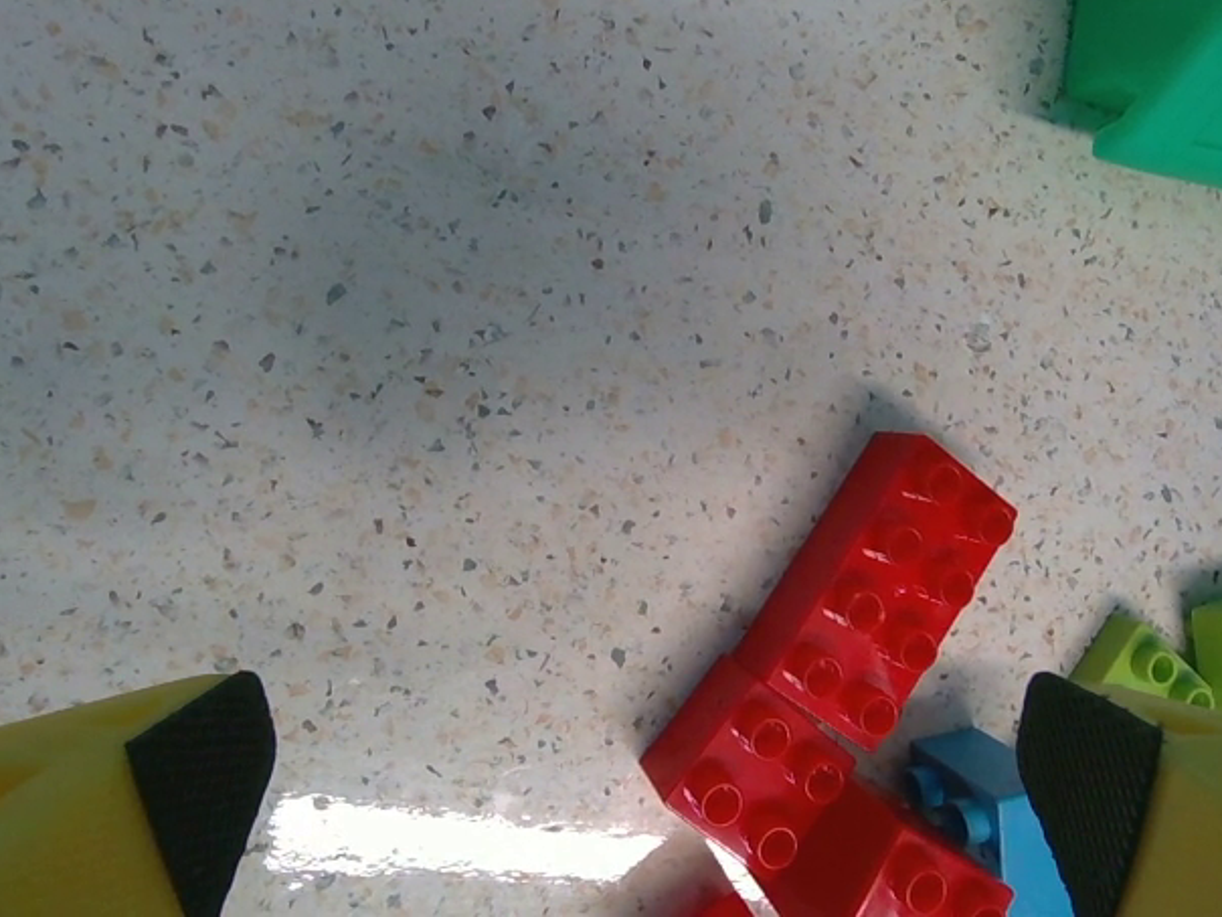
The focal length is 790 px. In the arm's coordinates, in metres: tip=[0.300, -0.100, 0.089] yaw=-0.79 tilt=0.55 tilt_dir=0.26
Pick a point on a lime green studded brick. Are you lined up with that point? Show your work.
Lime green studded brick: pixel (1127, 654)
Going straight down, the gripper lands at: (541, 589)
Error right in the picture ≈ 0.149 m
Error up in the picture ≈ -0.023 m
Picture right, in the arm's axes = (cos(yaw), sin(yaw)) = (cos(-0.79), sin(-0.79)) = (0.704, -0.710)
Picture up, in the arm's axes = (-sin(yaw), cos(yaw)) = (0.710, 0.704)
Move = error right · picture right + error up · picture up = 0.149 · (0.704, -0.710) + (-0.023) · (0.710, 0.704) = (0.089, -0.122) m
Goal = tip + move = (0.300, -0.100) + (0.089, -0.122) = (0.389, -0.222) m
Length of the move = √(0.089² + (-0.122)²) = 0.151 m
Lined up (within 0.02 m)? 0.151 ≥ 0.02, so no
